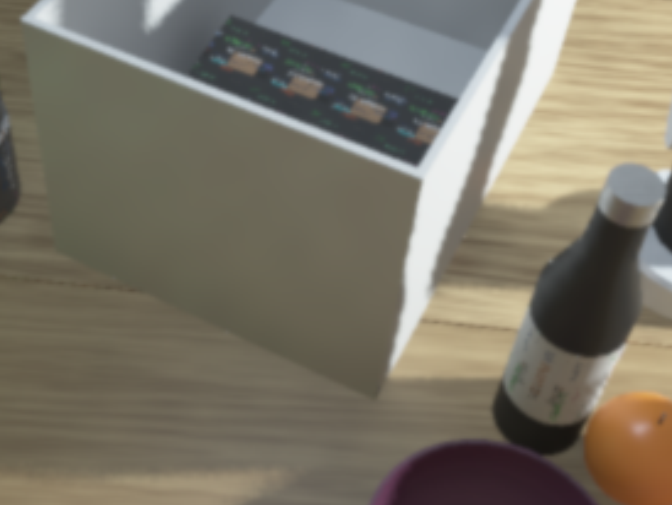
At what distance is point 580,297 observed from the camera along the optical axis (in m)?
0.647

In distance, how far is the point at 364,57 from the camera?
3.243 ft

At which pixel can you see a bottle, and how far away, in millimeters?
(580, 319), 652 millimeters

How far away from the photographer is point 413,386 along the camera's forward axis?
0.786 metres

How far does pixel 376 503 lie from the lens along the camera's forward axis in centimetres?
67.5

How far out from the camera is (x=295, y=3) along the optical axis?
1.028m

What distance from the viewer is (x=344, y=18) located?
3.347 ft

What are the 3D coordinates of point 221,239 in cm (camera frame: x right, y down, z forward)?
(-7.3, -0.9, 72.2)

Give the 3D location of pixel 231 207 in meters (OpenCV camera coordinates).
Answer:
(-0.064, -0.028, 0.693)

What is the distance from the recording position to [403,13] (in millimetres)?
1017

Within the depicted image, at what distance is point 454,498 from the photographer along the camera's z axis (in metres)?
0.718
